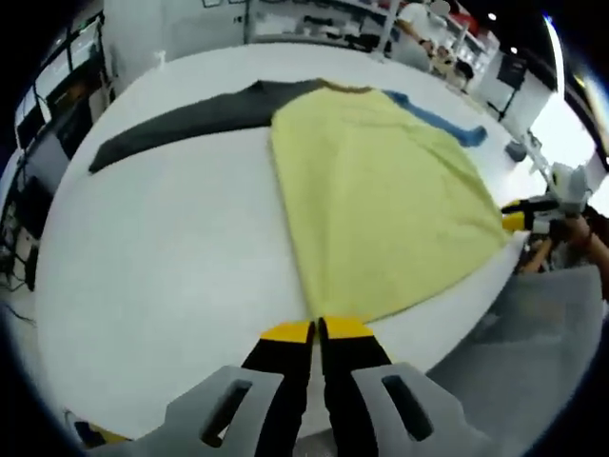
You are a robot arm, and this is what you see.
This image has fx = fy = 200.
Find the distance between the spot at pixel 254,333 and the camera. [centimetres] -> 12.2
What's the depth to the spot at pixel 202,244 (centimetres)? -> 14.9
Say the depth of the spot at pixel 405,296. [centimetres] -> 14.4
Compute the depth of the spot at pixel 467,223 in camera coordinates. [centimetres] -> 19.7
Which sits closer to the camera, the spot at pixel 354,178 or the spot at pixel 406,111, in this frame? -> spot at pixel 354,178
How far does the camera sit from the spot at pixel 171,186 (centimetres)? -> 17.3
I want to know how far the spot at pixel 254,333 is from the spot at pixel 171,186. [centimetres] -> 16.6
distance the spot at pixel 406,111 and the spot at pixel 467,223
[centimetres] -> 27.7
